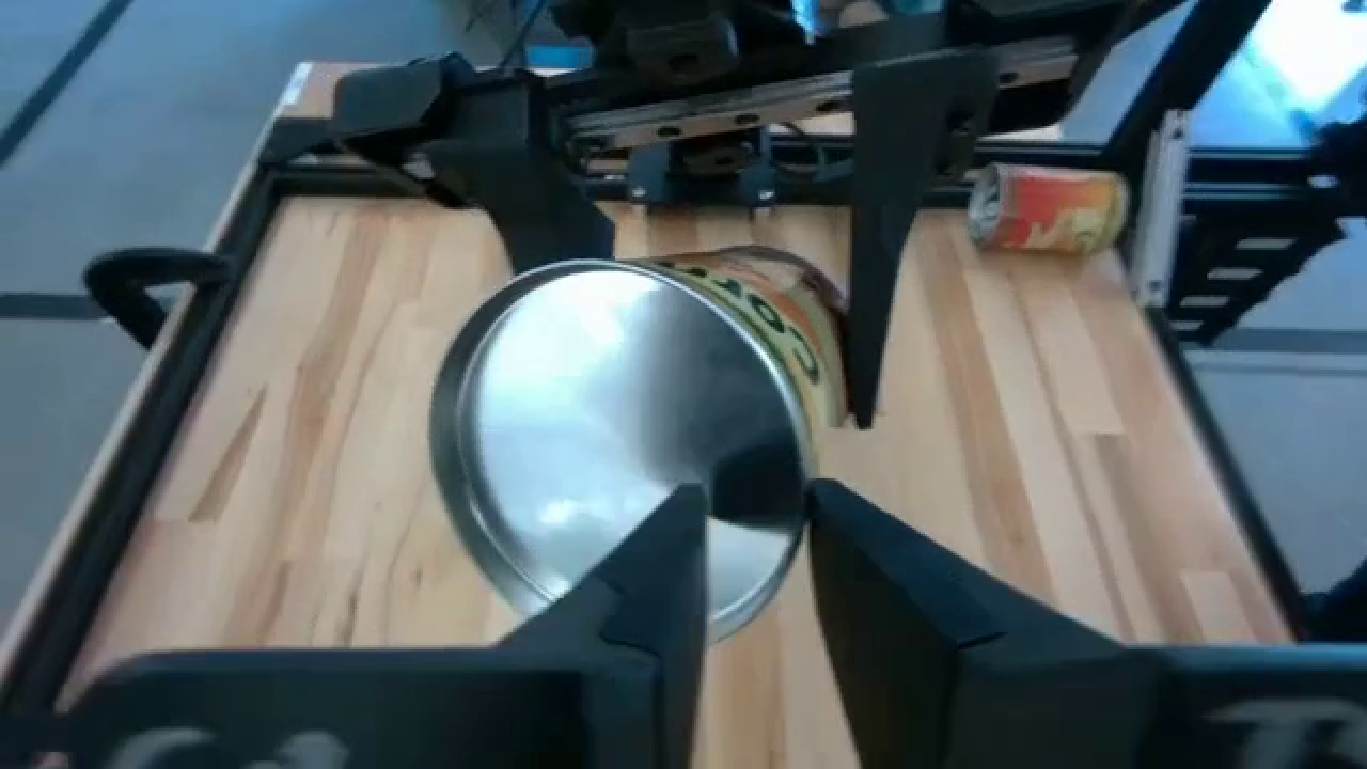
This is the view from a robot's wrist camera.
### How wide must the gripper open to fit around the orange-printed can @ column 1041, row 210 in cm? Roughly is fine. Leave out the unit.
6

